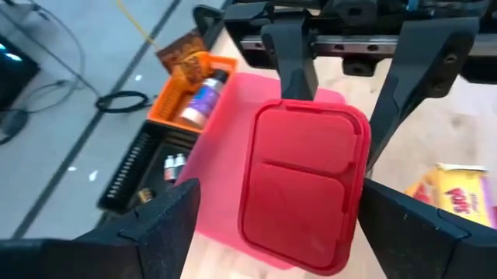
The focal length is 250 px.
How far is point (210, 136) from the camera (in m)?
0.40
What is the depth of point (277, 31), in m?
0.15
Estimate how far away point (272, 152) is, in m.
0.10
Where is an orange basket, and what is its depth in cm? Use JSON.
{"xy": [172, 101], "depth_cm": 45.9}
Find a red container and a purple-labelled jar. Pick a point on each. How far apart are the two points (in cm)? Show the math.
Red container: at (309, 139), depth ~ 9.4 cm
Purple-labelled jar: at (197, 111), depth ~ 41.6 cm
Gap across the image ~ 12.0 cm
Depth gap = 41.6 - 9.4 = 32.2 cm
Straight-line distance = sqrt(gap across the image**2 + depth gap**2) = sqrt(12.0**2 + 32.2**2) = 34.4 cm
